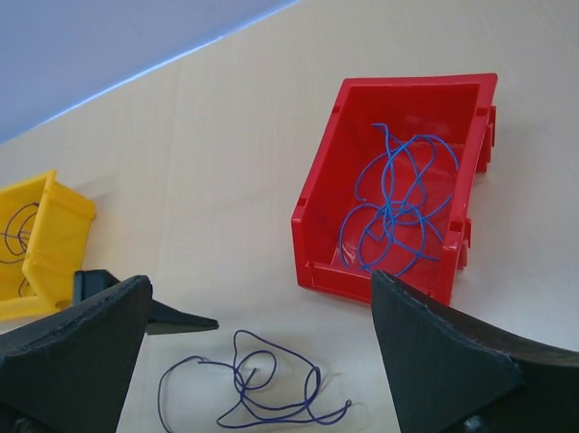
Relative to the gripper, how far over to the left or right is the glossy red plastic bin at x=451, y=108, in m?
About 0.148 m to the right, I think.
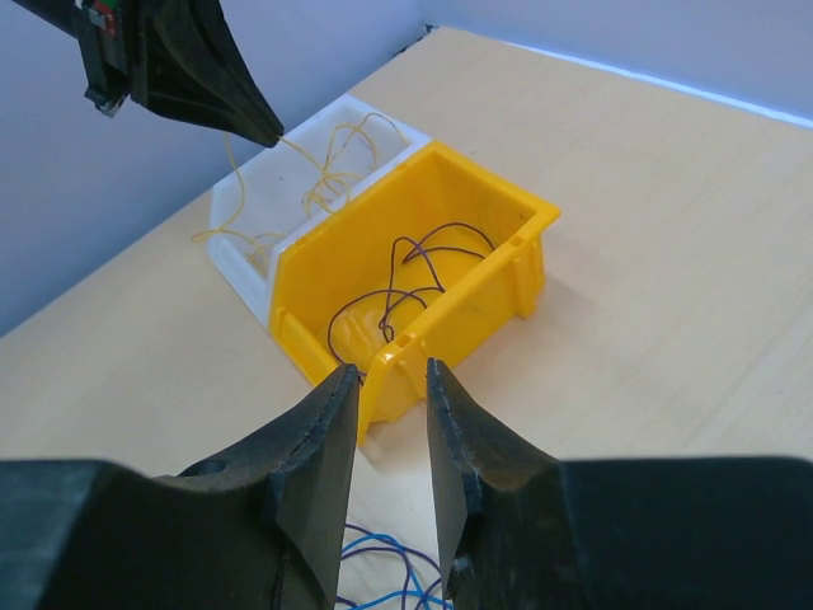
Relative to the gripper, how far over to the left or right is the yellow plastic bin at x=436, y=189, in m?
About 0.026 m to the right, I think.
